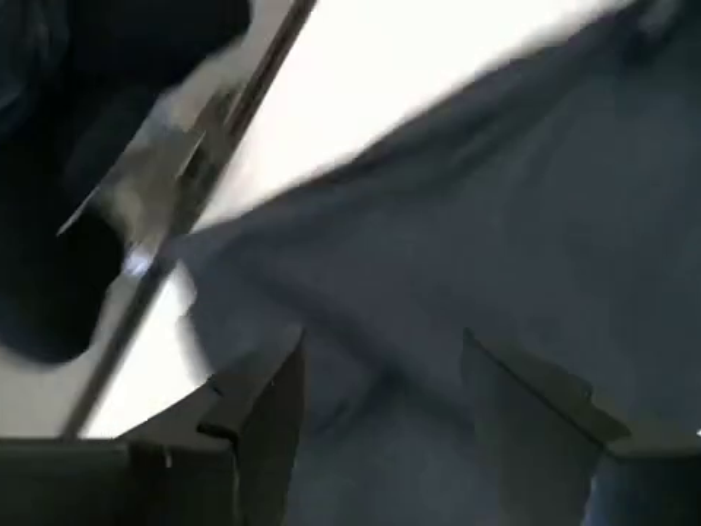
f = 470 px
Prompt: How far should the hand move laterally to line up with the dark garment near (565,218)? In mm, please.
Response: right 148 millimeters

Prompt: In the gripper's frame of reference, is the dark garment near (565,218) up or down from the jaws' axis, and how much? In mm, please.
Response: down 29 millimeters

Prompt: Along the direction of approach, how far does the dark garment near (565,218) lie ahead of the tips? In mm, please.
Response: 222 millimeters

